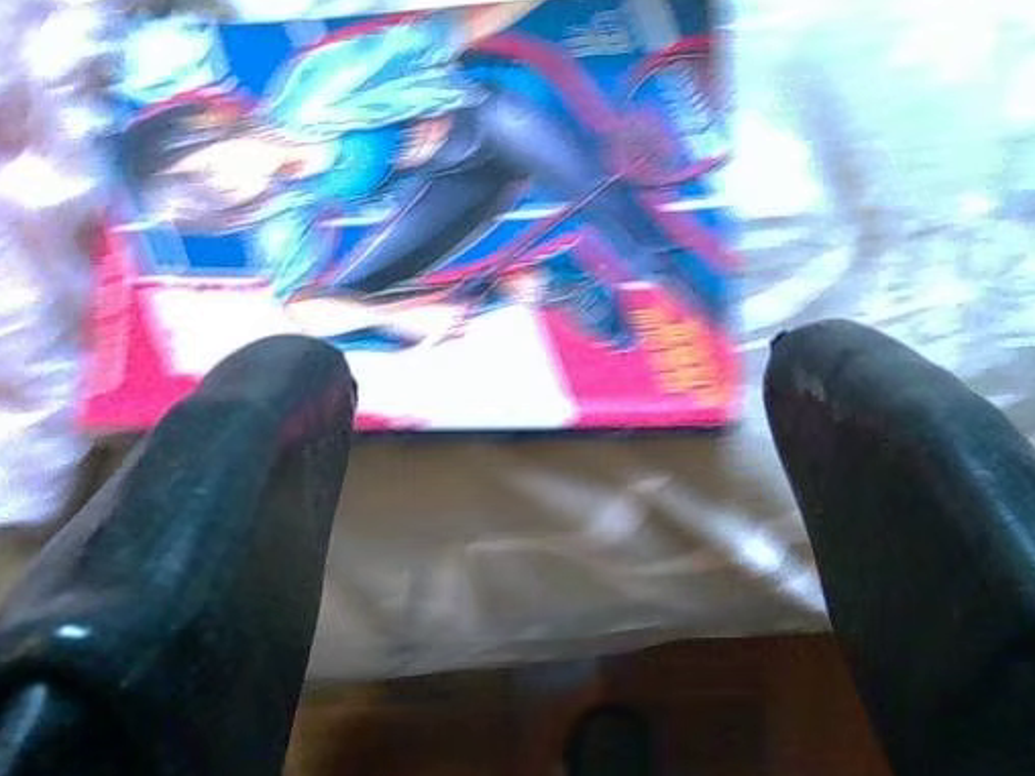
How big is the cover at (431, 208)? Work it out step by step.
Physical size ≈ 20.2 cm
Edge pixels: (110, 213), (721, 205)
Apparent size = √((721 − 110)² + (213 − 205)²) = 611 px
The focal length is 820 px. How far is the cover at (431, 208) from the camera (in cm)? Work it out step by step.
Distance from the camera = focal length × physical size ÷ apparent size = 820 × 20.2 ÷ 611 = 27.1 cm
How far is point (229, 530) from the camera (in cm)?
6.1
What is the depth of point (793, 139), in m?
0.276
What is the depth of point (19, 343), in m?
0.261
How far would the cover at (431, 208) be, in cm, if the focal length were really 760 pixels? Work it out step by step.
Distance from the camera = focal length × physical size ÷ apparent size = 760 × 20.2 ÷ 611 = 25.1 cm
